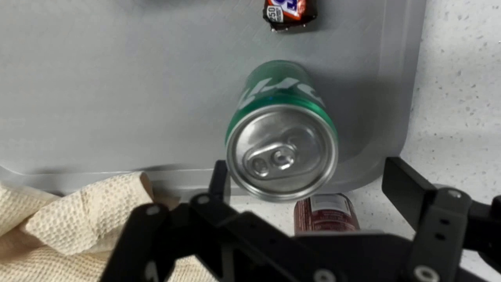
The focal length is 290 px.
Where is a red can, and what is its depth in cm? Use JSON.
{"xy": [327, 213], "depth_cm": 23.7}
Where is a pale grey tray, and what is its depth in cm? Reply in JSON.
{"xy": [118, 98], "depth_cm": 24.8}
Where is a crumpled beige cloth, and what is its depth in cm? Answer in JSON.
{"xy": [94, 219], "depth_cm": 23.9}
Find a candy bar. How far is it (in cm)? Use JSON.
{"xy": [289, 13], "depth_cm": 18.1}
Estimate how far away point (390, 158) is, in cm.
15.1
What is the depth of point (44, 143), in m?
0.278
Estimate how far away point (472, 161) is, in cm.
24.2
